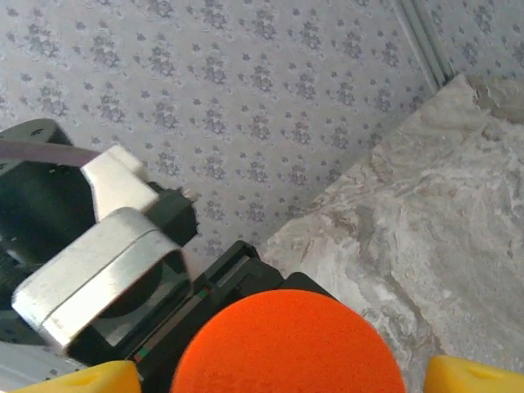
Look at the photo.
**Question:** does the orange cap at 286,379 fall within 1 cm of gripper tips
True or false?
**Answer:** False

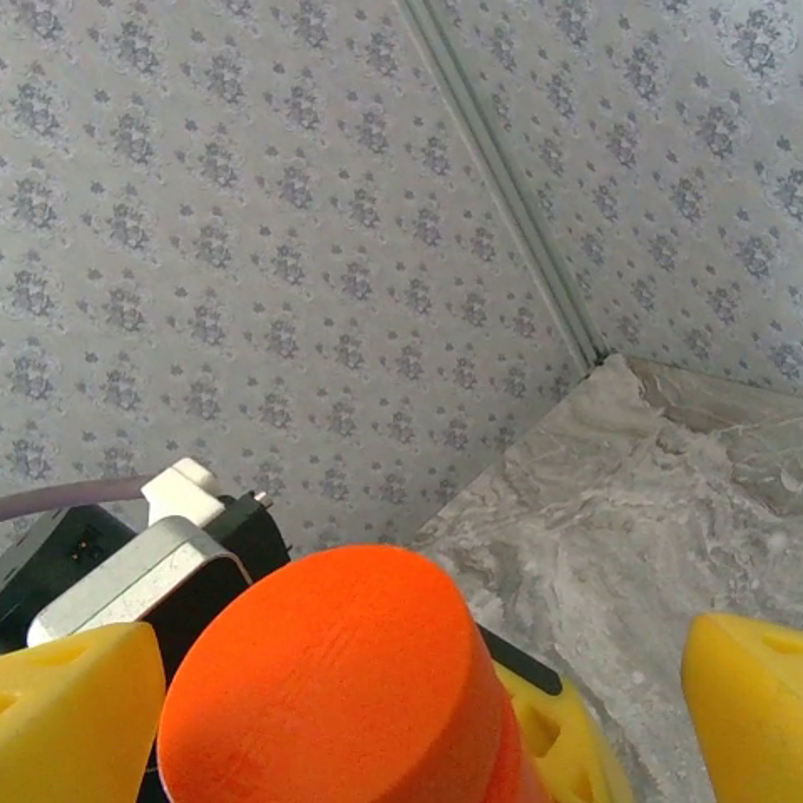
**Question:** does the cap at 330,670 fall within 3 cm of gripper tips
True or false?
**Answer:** True

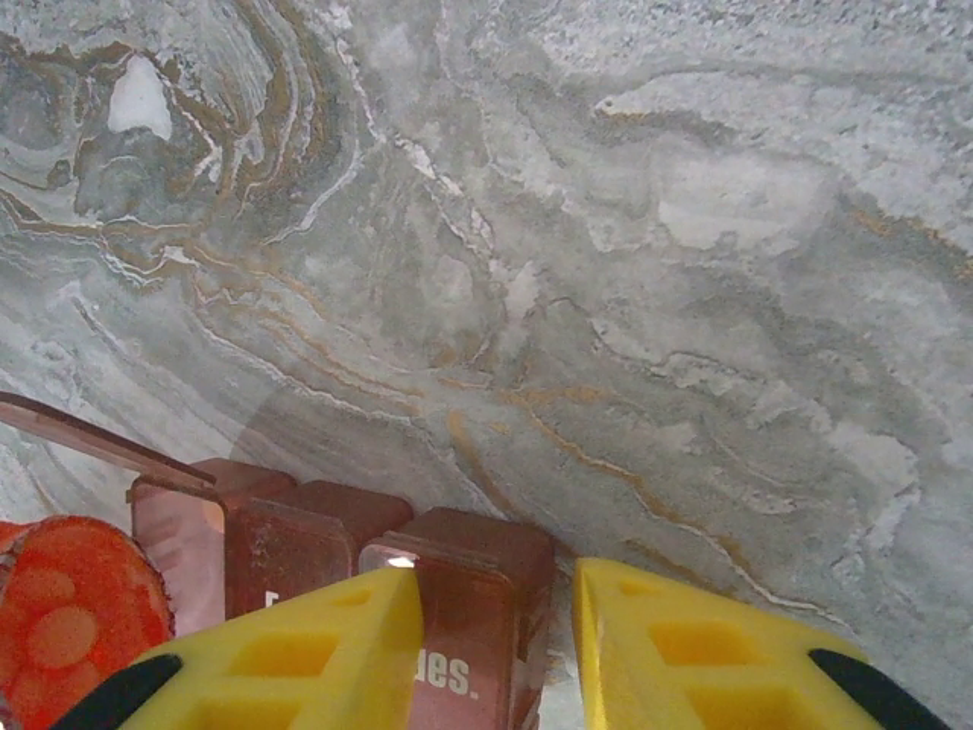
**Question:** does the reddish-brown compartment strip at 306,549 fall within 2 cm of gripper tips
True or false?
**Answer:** False

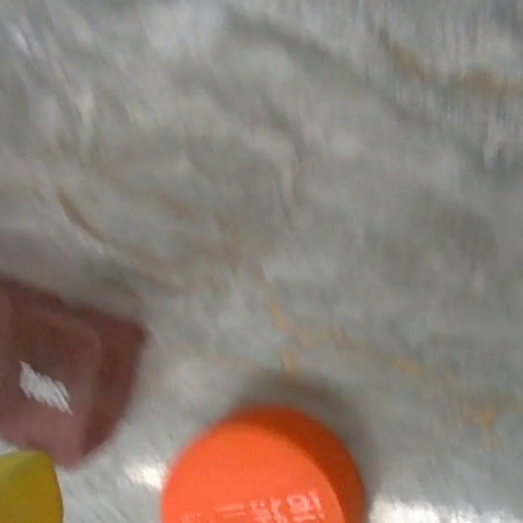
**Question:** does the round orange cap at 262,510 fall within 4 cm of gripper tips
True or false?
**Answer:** False

